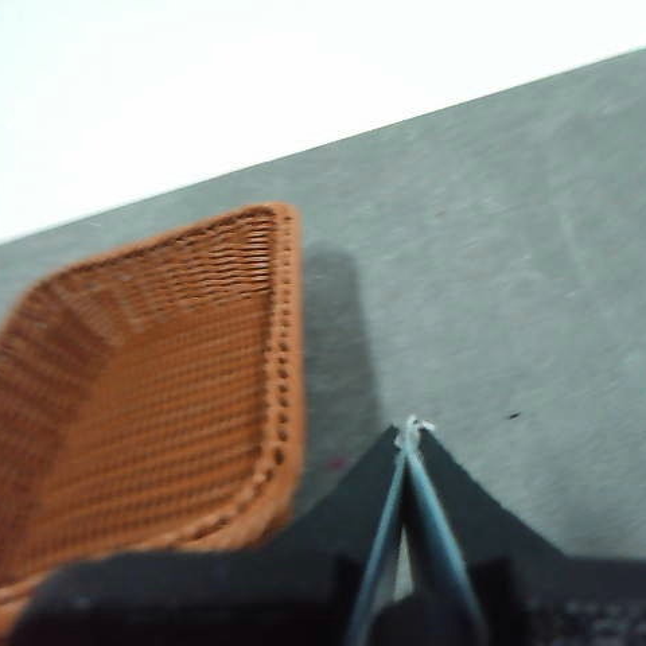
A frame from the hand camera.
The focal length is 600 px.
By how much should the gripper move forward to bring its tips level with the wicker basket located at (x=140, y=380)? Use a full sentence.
For the fingertips to be even with the wicker basket located at (x=140, y=380), the arm must advance 233 millimeters.
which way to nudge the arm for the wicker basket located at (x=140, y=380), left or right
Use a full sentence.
From the hand's current position, the wicker basket located at (x=140, y=380) is to the left.
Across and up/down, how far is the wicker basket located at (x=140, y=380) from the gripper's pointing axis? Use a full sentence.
In the end effector's frame, pointing the fingers straight at the wicker basket located at (x=140, y=380) calls for a shift of 168 millimeters to the left and 98 millimeters down.
